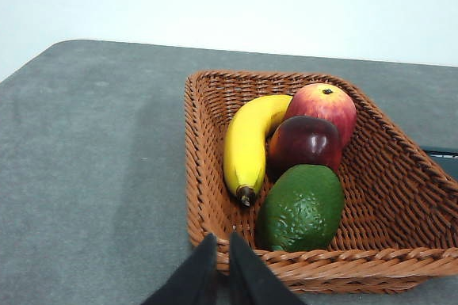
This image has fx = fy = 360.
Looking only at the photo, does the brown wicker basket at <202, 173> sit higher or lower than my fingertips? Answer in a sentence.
In the photo, the brown wicker basket at <202, 173> appears higher than the fingertips.
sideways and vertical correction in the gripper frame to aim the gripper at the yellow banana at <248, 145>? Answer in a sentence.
The in-plane displacement from the gripper axis to the yellow banana at <248, 145> amounts to 2.1 centimeters right and 2.8 centimeters down.
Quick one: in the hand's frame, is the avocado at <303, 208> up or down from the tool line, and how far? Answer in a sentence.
The TCP, moving up or down in the gripper's own frame to center on the avocado at <303, 208>, needs to go 4.1 centimeters down.
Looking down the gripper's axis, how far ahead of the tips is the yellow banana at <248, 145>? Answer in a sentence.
The approach depth from the fingertips to the yellow banana at <248, 145> is about 18.8 centimeters.
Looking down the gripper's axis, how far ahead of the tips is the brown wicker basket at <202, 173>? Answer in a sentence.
The approach depth from the fingertips to the brown wicker basket at <202, 173> is about 12.0 centimeters.
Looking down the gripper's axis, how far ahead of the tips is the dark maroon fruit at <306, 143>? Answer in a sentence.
The approach depth from the fingertips to the dark maroon fruit at <306, 143> is about 17.4 centimeters.
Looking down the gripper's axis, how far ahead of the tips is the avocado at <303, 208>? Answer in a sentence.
The approach depth from the fingertips to the avocado at <303, 208> is about 9.9 centimeters.
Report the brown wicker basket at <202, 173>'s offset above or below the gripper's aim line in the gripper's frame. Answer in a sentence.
In the gripper's frame, the vertical correction needed to align with the brown wicker basket at <202, 173> is 2.5 centimeters down.
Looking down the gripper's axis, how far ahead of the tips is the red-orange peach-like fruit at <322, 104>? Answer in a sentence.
The approach depth from the fingertips to the red-orange peach-like fruit at <322, 104> is about 22.5 centimeters.
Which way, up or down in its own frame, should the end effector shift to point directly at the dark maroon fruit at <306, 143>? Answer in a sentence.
In gripper coordinates, pointing straight at the dark maroon fruit at <306, 143> requires the gripper to move down.
